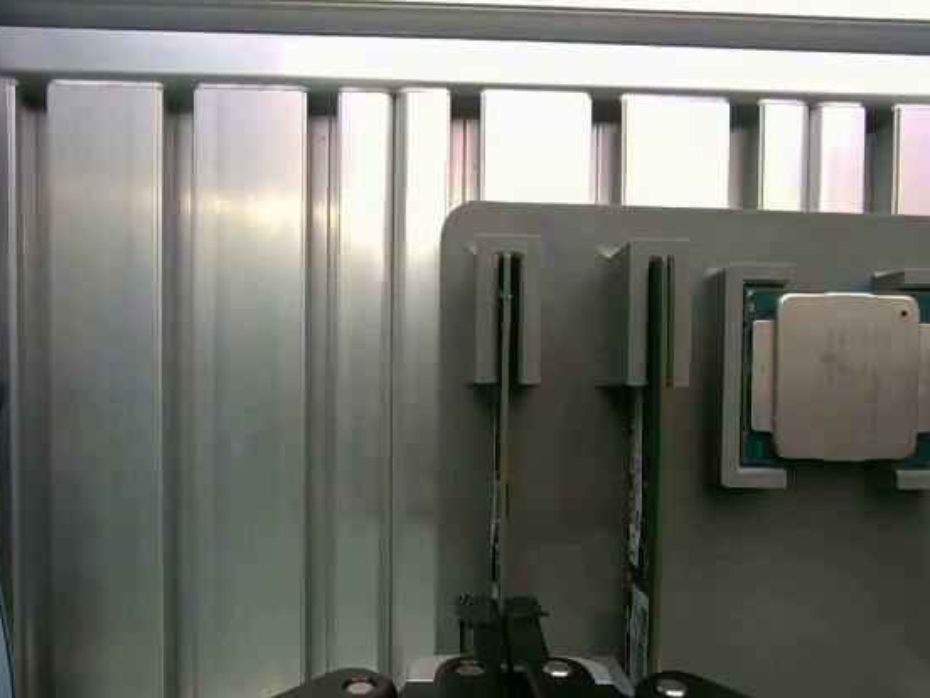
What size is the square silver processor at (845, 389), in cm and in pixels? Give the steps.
Actual size ≈ 4.3 cm
Edges: (845, 294), (845, 461)
Apparent size = 461 - 294 = 167 px
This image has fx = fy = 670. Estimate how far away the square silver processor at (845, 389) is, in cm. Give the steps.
Distance = focal length · actual size / apparent size = 670 · 4.3 / 167 = 17.3 cm
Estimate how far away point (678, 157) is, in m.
0.187
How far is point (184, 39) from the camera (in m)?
0.182
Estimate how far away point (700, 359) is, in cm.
18.0
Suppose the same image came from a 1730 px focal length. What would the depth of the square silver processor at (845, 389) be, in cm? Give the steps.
Distance = focal length · actual size / apparent size = 1730 · 4.3 / 167 = 44.5 cm
